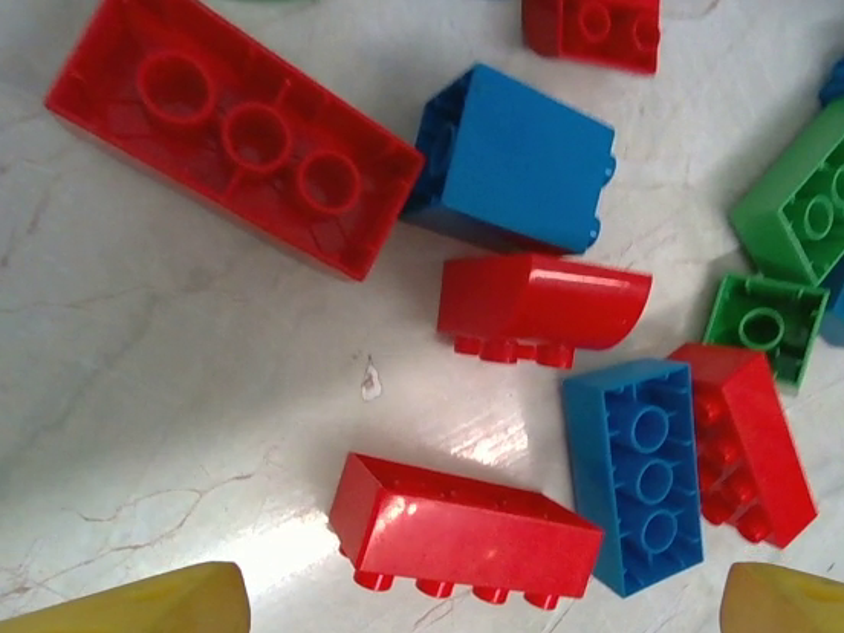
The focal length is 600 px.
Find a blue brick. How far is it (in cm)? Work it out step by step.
Position in the image: (627, 412)
Edge pixels: (624, 364), (646, 587)
Apparent size = √((646 − 624)² + (587 − 364)²) = 224 px
True size ≈ 6.7 cm
Distance = focal length × true size ÷ apparent size = 600 × 6.7 ÷ 224 = 17.9 cm
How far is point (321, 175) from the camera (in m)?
0.128
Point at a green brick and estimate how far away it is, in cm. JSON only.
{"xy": [797, 222], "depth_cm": 19.0}
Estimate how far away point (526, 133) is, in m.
0.133
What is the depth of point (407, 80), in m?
0.152
